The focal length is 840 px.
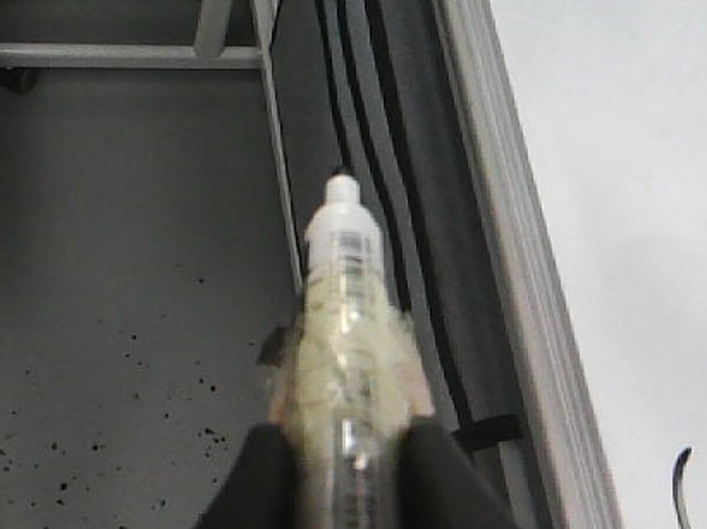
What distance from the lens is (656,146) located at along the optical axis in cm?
28.2

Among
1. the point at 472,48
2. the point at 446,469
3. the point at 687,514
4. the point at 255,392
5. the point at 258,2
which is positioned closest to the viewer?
the point at 446,469

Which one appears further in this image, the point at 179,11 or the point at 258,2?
the point at 179,11

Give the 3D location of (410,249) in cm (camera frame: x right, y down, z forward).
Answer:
(3.2, -0.8, 47.3)

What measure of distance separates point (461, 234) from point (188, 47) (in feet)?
2.832

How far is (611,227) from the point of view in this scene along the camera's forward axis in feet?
0.947

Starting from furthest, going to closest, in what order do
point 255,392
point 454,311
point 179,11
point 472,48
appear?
point 179,11
point 255,392
point 454,311
point 472,48

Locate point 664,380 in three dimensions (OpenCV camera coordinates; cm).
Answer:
(10.0, 3.7, 27.1)

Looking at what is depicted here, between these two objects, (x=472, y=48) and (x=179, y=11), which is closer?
(x=472, y=48)

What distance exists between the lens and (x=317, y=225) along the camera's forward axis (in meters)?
0.151

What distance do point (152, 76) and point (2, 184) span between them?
10.27 inches

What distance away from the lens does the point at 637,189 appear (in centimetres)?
28.4

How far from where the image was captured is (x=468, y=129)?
336 millimetres

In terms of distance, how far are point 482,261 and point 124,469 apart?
76.8 centimetres

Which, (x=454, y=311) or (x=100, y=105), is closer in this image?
(x=454, y=311)

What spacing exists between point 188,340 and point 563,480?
0.881 metres

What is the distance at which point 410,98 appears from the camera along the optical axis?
0.464 m

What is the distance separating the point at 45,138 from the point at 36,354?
303mm

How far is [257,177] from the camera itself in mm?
1208

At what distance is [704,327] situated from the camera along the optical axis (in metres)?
0.266

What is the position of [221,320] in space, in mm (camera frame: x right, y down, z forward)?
(-179, 75, 1134)

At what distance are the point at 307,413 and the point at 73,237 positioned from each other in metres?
1.079

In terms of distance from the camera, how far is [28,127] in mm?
1158
